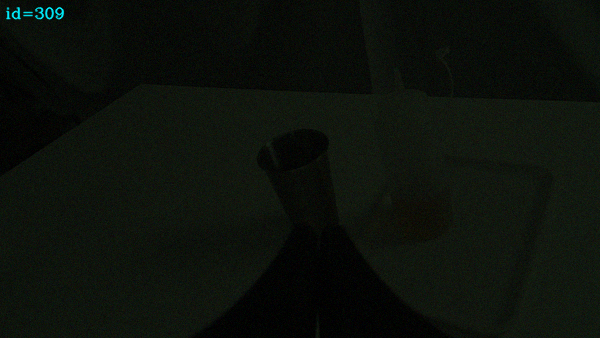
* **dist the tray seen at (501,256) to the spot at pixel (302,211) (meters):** 0.235
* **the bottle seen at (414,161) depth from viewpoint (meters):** 0.483
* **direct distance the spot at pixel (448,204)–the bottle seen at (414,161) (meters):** 0.099
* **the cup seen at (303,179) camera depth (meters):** 0.543
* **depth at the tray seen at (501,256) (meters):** 0.524
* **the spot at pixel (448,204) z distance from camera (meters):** 0.549
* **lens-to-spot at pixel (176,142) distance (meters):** 0.940
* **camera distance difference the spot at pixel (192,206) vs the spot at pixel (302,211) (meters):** 0.162
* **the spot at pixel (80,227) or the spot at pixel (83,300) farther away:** spot at pixel (80,227)
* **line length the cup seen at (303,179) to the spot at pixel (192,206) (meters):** 0.264
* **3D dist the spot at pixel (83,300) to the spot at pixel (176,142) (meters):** 0.395
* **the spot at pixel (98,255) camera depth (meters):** 0.688
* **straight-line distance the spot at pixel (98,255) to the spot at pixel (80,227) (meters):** 0.098
